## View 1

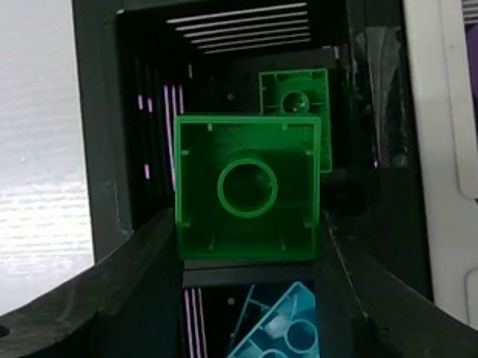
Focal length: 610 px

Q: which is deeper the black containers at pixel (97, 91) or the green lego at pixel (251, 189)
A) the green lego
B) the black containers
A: B
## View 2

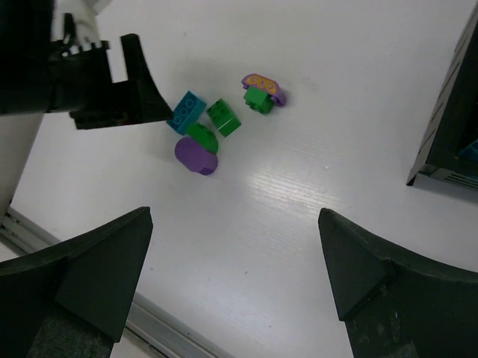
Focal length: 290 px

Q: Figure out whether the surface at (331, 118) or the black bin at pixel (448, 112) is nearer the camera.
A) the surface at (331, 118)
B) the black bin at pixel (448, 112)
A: B
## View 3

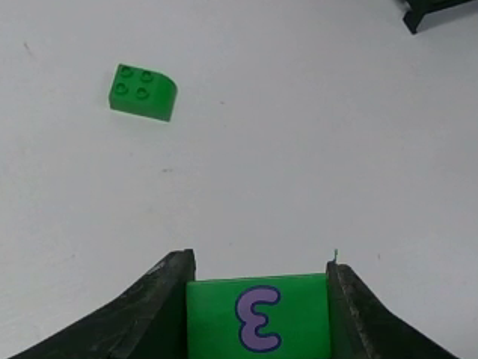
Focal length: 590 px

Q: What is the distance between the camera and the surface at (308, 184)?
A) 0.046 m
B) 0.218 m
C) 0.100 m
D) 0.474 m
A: D
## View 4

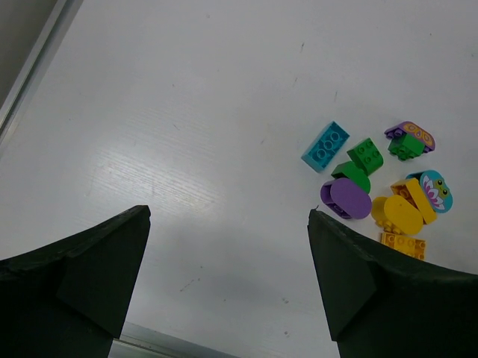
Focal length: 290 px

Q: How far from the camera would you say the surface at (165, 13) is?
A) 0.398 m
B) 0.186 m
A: A
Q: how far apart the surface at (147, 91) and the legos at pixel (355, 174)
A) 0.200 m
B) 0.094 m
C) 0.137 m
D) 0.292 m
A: D
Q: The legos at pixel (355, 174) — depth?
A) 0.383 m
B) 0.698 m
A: A
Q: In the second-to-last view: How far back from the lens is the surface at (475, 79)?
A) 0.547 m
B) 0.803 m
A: A
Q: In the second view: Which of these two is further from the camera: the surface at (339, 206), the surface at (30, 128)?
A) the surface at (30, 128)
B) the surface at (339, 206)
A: A
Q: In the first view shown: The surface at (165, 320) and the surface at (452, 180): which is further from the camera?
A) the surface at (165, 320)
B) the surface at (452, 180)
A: B
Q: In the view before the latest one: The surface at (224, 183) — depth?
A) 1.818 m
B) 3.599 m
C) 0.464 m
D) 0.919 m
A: C
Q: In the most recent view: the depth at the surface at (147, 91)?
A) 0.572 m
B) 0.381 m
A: B
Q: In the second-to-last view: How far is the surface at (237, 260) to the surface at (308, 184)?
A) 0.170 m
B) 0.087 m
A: B
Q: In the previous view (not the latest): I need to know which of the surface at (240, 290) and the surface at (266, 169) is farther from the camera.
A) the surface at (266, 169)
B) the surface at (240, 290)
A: A
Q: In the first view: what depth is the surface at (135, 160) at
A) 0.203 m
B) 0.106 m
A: A
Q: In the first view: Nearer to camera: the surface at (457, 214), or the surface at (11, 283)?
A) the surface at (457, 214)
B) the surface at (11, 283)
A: A
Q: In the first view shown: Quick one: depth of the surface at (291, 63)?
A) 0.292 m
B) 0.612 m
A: A
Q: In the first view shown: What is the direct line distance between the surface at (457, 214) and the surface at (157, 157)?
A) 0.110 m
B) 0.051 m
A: A
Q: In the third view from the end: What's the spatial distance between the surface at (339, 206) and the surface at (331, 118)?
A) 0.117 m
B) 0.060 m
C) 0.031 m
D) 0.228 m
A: A
